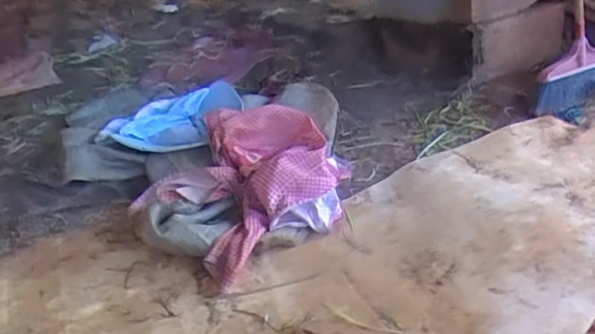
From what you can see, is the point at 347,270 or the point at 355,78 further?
the point at 355,78

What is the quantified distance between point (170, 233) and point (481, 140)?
2.732ft

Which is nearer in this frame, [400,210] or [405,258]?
[405,258]

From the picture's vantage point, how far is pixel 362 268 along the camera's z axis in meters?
1.04

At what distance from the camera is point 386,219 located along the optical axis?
115.1 cm

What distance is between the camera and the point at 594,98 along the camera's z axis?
1.57m

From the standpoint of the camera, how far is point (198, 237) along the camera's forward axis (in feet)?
3.45

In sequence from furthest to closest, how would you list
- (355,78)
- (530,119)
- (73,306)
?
(355,78) → (530,119) → (73,306)

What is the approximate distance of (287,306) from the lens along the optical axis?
968 mm

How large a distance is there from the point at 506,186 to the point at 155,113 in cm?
93.9

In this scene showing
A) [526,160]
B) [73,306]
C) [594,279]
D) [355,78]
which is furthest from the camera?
[355,78]

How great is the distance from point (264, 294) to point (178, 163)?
0.44 meters

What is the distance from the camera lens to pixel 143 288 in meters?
1.03

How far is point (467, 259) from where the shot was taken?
1.00 metres

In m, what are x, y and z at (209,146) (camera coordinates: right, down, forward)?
(-0.213, -0.051, 1.298)

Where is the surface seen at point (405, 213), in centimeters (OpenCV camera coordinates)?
(23.4, 10.1, 115.4)

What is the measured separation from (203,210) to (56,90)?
1239 millimetres

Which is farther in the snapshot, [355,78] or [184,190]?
[355,78]

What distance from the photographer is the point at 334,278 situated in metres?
1.02

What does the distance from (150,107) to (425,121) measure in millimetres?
778

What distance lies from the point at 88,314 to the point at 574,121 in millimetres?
1335

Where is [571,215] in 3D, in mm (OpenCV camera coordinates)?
(549, 97, 1067)

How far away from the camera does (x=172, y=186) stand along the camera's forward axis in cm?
118.5
